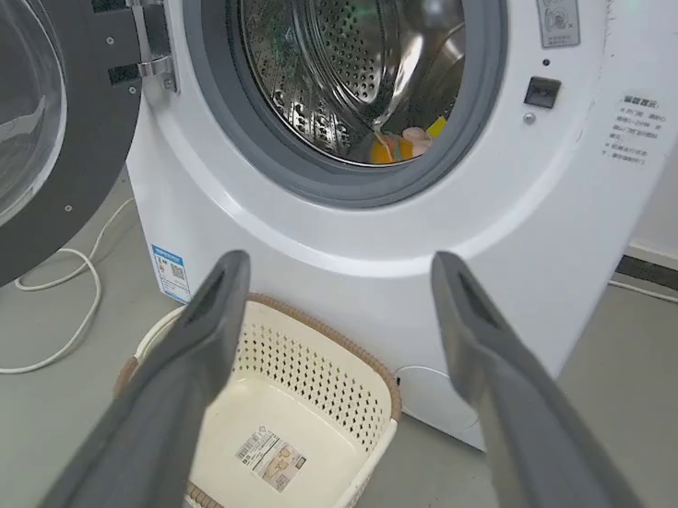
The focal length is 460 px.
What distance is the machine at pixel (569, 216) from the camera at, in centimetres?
37.3 cm
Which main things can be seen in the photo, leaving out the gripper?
Washing machine, cream basket, white cable, colourful items in the drum
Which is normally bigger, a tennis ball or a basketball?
A basketball
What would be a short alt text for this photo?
Robot gripper facing an open front-loading washer and an empty basket
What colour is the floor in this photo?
Grey
